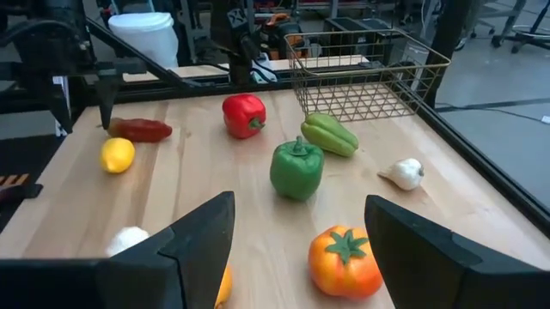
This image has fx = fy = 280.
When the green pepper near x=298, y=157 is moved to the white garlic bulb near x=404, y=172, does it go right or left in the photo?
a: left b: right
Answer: b: right
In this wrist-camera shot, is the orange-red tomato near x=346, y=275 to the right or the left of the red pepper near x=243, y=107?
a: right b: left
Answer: a: right
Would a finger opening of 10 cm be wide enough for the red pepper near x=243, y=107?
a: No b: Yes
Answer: b: Yes
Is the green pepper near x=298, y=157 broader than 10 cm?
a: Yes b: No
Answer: b: No
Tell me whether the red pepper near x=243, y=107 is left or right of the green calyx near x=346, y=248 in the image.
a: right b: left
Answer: b: left
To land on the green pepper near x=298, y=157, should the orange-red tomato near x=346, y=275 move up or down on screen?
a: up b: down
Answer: a: up
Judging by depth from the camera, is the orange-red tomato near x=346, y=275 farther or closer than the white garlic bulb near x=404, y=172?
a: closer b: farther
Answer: a: closer
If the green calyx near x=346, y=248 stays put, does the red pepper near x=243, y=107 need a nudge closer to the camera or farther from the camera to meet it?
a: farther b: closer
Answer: b: closer
